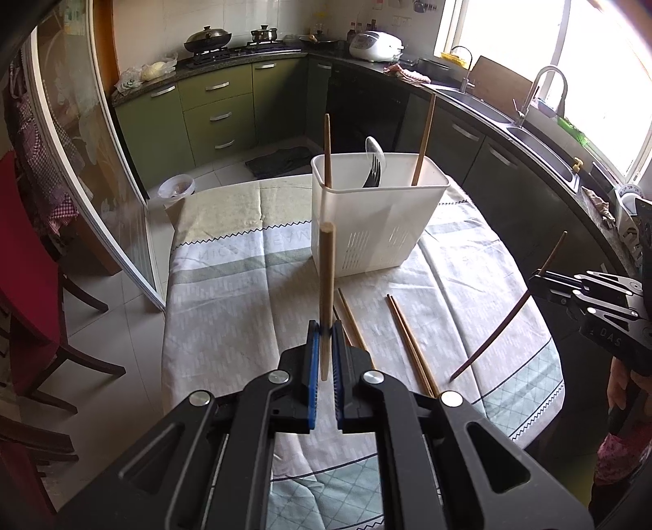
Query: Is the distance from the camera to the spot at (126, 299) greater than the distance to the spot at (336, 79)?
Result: No.
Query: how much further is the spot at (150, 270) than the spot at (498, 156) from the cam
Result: 344 millimetres.
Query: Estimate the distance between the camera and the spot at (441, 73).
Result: 1002 millimetres.
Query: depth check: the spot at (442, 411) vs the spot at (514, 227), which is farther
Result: The spot at (514, 227).
